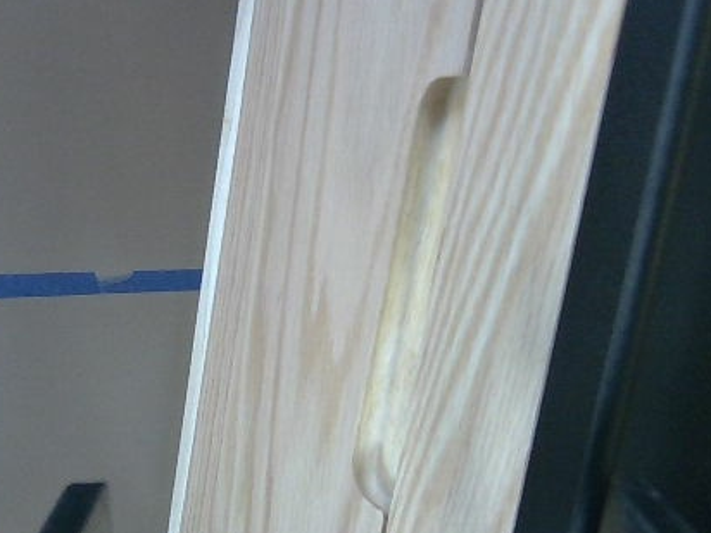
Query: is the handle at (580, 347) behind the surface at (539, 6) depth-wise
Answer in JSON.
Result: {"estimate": false}
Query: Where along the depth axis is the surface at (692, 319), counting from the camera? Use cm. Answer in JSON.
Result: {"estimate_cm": 13.5}
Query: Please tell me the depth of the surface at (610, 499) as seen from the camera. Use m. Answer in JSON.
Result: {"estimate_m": 0.135}
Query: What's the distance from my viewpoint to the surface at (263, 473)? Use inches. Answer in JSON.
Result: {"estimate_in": 11.5}
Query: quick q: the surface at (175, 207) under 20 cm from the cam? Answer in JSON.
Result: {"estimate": false}
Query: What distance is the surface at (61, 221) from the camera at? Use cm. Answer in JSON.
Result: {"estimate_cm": 32.4}
